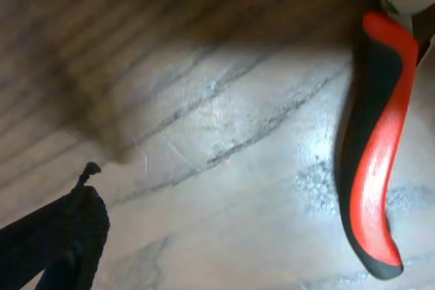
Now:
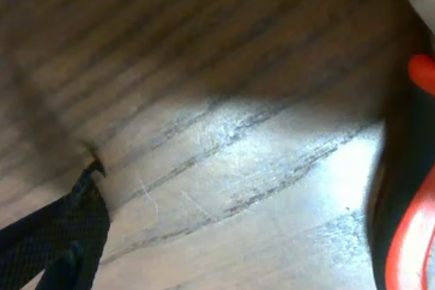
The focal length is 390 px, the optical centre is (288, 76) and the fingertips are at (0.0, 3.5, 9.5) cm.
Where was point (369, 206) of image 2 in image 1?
[336, 156]
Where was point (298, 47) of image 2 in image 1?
[270, 6]
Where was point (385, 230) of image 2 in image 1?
[347, 178]
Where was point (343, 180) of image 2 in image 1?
[312, 130]
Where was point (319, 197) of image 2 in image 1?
[291, 147]
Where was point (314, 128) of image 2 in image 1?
[285, 82]
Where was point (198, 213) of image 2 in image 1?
[183, 165]
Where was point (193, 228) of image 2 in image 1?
[179, 179]
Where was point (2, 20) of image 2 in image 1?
out of view
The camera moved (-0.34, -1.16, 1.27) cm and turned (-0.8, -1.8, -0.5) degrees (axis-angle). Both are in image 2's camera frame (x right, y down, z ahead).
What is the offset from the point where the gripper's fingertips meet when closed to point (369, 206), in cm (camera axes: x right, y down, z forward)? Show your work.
In image 1: (336, 156)
Lens distortion: small
Without the rotation = (336, 156) rotated by (0.8, 1.8, 0.5) degrees = (348, 151)
Disparity in y = 151 - 206 = -55 px
Pixels from centre = 151 - 76 = 75 px
Depth = (focal length * move down - pixels from centre * move ahead) / disparity = (390 * (-1.16) - 75 * 1.27) / (-55) = (-452.4 - 95.25) / (-55) = -547.65 / (-55) = 10.0 cm
Right of the camera = (x - centre x) * depth / focal length = (369 - 288) * 10.0 / 390 = 2.1 cm
Down from the camera = (y - centre y) * depth / focal length = (206 - 76) * 10.0 / 390 = 3.3 cm
Offset = (right, down, depth) - fingertips = (2.1, 3.3, 10.0) - (0.0, 3.5, 9.5) = (2.1, -0.2, 0.5) cm
Would the fingertips close on that exact spot? maybe
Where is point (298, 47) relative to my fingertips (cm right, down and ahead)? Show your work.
In image 1: (270, 6)
Lens distortion: small
Without the rotation = (270, 6) rotated by (0.8, 1.8, 0.5) degrees = (283, 0)
Disparity in y = 0 - 47 = -47 px
Pixels from centre = 0 - 76 = -76 px
Depth = (focal length * move down - pixels from centre * move ahead) / disparity = (390 * (-1.16) - (-76) * 1.27) / (-47) = (-452.4 - (-96.52)) / (-47) = -355.88 / (-47) = 7.6 cm
Right of the camera = (x - centre x) * depth / focal length = (298 - 288) * 7.6 / 390 = 0.2 cm
Down from the camera = (y - centre y) * depth / focal length = (47 - 76) * 7.6 / 390 = -0.6 cm
Offset = (right, down, depth) - fingertips = (0.2, -0.6, 7.6) - (0.0, 3.5, 9.5) = (0.2, -4.1, -1.9) cm
Would the fingertips close on that exact spot? no
